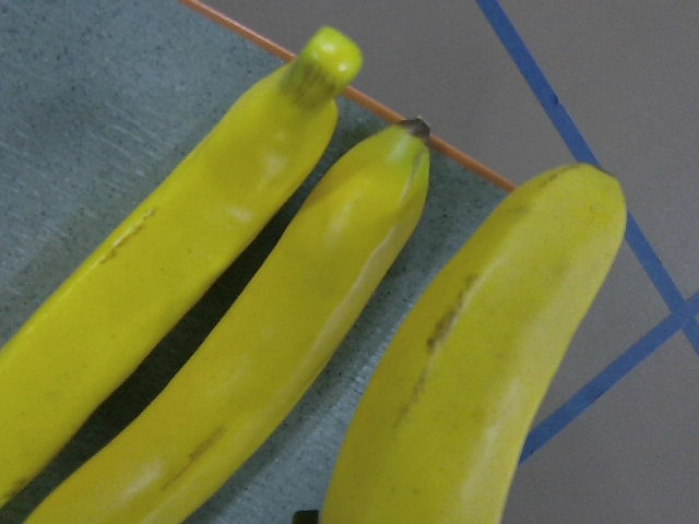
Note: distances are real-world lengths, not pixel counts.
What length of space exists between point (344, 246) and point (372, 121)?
52 millimetres

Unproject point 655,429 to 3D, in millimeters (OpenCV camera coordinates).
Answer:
(165, 89, 272)

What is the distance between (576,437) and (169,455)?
0.676ft

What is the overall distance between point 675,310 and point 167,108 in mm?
271

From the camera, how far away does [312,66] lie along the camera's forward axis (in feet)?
0.407

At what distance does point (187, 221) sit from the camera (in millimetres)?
165

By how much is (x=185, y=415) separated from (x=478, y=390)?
97mm

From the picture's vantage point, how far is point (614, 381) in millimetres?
267

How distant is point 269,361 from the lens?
0.166m

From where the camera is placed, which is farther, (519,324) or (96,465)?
(96,465)

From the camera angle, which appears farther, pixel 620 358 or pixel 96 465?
pixel 620 358

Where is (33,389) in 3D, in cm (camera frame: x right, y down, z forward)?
(-9.9, 3.9, 15.9)

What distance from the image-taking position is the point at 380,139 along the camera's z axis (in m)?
0.169

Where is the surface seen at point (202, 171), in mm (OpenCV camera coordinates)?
(-47, -30, 163)

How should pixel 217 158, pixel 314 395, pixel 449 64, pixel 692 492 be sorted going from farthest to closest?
pixel 692 492, pixel 449 64, pixel 314 395, pixel 217 158

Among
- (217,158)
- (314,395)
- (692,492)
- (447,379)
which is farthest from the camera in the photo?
(692,492)

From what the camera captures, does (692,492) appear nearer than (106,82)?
No

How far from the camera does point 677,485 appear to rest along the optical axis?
275mm

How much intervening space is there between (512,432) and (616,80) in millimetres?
227

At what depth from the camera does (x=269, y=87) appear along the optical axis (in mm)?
150

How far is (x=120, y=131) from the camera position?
0.180 m

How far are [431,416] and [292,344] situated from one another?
0.065m

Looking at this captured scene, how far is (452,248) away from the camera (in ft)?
0.636
